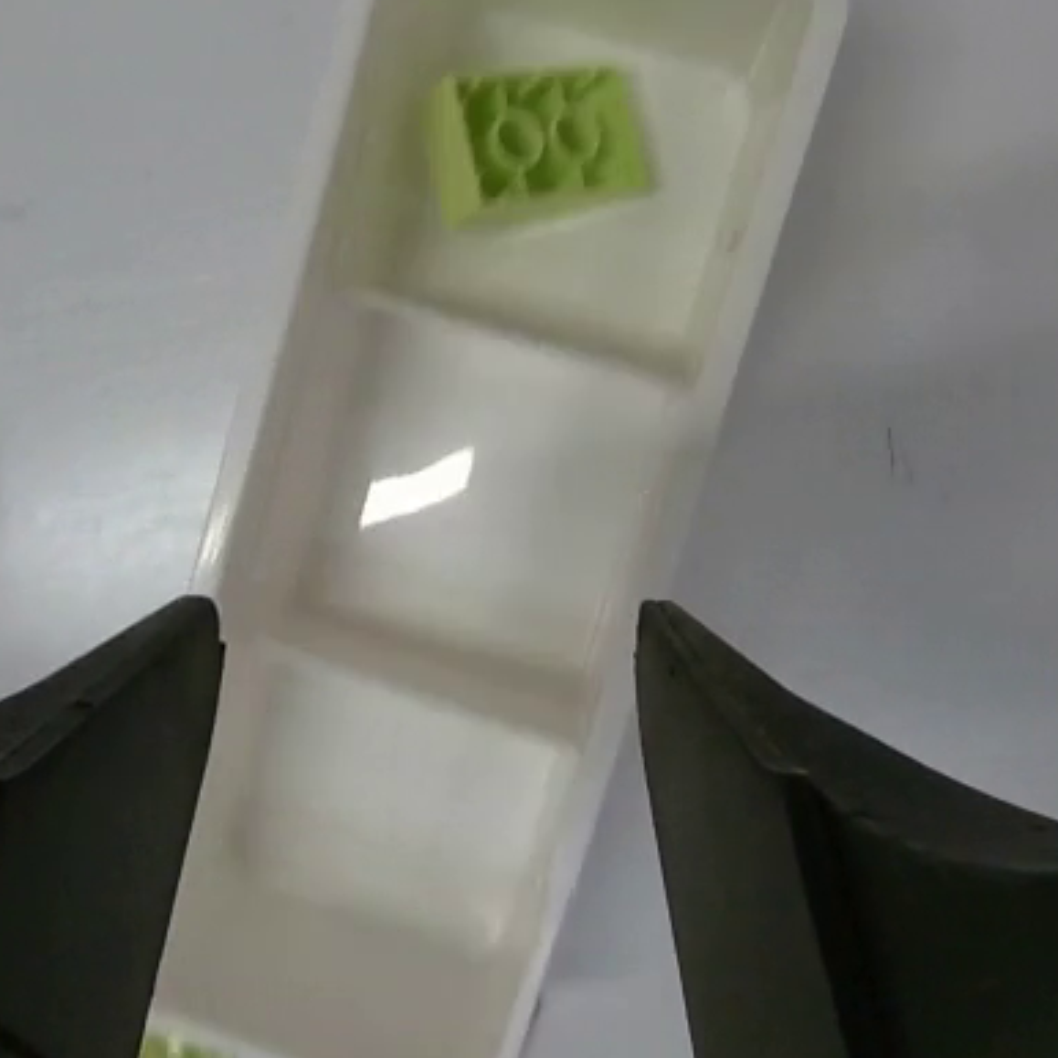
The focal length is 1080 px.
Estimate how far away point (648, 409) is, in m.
0.275
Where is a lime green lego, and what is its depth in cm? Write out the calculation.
Position in the image: (530, 143)
Edges: (431, 154), (639, 131)
Size in the image = sqrt((639 - 431)^2 + (154 - 131)^2) = 209 px
Physical size: about 5.2 cm
Distance from the camera = focal length * physical size / size in the image = 1080 * 5.2 / 209 = 26.9 cm
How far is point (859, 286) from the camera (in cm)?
26.9
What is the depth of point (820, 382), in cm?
27.2
